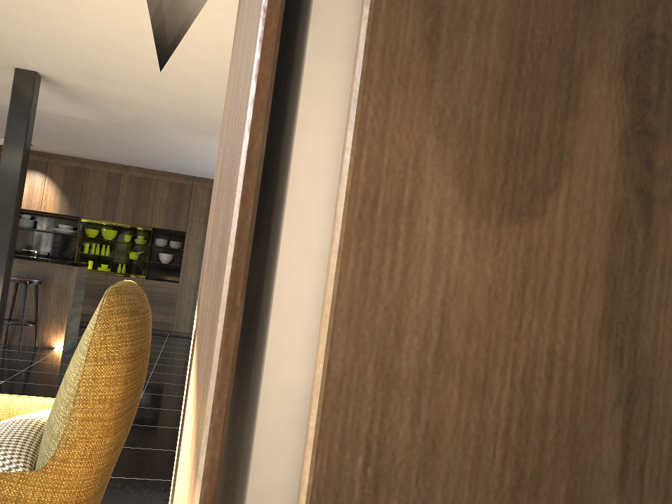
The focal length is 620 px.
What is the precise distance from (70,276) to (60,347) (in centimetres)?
84

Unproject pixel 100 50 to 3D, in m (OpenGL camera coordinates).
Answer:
(-1.79, 1.52, -4.73)

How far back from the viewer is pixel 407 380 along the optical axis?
0.39 metres

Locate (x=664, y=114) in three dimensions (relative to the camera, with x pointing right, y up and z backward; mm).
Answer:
(229, 96, -434)

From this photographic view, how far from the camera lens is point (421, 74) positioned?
15.6 inches

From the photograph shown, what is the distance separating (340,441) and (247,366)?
0.46 ft

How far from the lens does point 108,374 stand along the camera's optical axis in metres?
1.44

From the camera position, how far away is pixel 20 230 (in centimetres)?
1068

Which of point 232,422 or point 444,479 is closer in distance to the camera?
point 444,479

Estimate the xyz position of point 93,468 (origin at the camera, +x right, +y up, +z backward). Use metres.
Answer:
(-0.56, -0.50, -1.43)

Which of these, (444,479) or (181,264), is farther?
(181,264)

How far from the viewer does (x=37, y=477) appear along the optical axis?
134 cm

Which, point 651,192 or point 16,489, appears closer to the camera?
point 651,192

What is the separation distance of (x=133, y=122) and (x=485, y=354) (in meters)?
7.22

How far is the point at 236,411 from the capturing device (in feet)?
1.76

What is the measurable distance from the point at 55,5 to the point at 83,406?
3426mm

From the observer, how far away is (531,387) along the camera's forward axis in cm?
41

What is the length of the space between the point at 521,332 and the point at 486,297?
3 centimetres

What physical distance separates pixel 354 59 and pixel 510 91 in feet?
0.34

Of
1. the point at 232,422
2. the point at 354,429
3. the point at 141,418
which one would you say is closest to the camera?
the point at 354,429

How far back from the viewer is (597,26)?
424mm

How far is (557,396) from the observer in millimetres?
411

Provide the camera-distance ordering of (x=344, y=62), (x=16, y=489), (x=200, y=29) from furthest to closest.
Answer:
(x=200, y=29), (x=16, y=489), (x=344, y=62)
